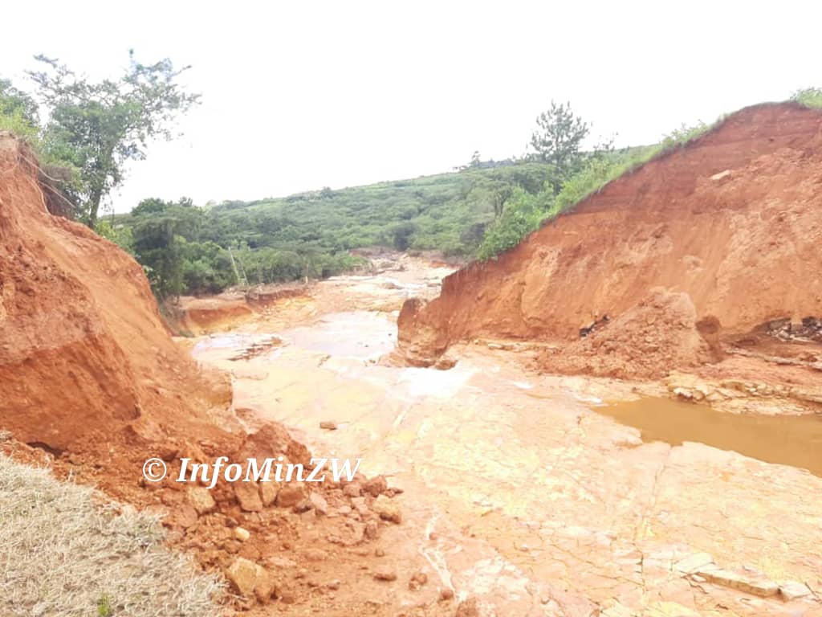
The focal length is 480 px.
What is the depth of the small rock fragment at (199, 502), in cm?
341.4
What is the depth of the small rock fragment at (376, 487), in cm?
465.2
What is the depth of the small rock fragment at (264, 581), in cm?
289.6
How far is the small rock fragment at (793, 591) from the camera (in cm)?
336.7
